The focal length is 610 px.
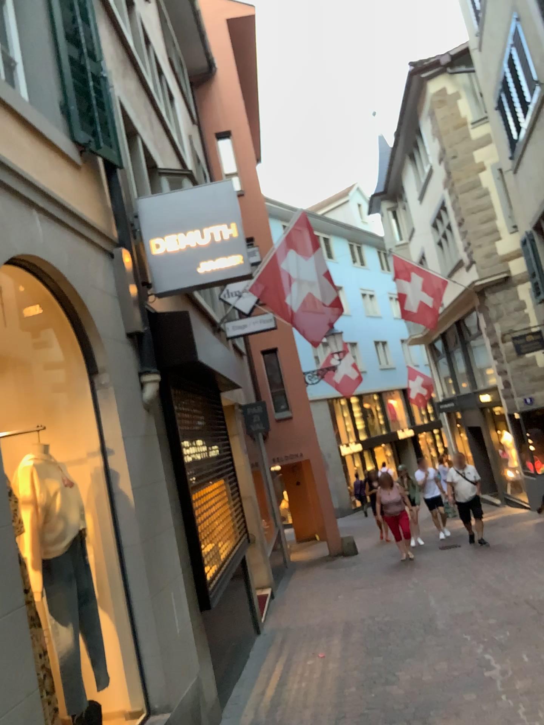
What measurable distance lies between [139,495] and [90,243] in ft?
5.35

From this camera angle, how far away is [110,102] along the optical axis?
4.67m

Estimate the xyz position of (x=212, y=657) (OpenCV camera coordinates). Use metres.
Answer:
(-0.46, 2.39, 4.79)

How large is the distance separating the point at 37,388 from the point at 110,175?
1.66 meters

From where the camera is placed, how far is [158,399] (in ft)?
14.3

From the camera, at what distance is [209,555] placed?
486 cm

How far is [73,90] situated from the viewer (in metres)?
4.20

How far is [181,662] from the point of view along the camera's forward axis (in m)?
3.80

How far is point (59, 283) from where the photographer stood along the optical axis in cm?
346

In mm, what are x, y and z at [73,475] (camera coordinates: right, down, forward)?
(-1212, 746, 3734)

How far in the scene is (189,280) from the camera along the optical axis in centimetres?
487

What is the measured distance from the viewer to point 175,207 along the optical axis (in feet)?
16.2

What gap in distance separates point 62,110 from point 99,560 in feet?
9.46

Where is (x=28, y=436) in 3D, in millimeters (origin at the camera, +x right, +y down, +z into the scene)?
(-1534, 516, 3842)

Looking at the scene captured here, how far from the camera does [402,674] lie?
4574 millimetres

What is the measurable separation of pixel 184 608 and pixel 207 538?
993mm

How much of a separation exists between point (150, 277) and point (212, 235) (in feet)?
1.98

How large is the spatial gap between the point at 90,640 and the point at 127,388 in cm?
152
